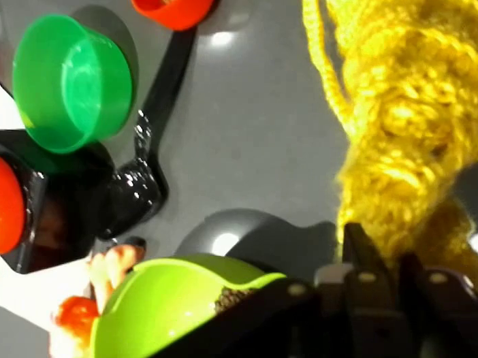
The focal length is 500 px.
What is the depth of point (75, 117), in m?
0.490
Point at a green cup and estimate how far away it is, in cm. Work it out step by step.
Position in the image: (72, 75)
Edge pixels: (45, 16), (94, 141)
Size in the image = √((94 − 45)² + (141 − 16)²) = 134 px
Actual size ≈ 11.7 cm
Depth = focal length × actual size / size in the image = 500 × 11.7 / 134 = 43.7 cm
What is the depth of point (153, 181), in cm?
43.7
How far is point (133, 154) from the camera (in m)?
0.463
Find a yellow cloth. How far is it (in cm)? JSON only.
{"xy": [472, 45], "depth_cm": 17.1}
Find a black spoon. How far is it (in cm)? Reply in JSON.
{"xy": [136, 195], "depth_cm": 43.8}
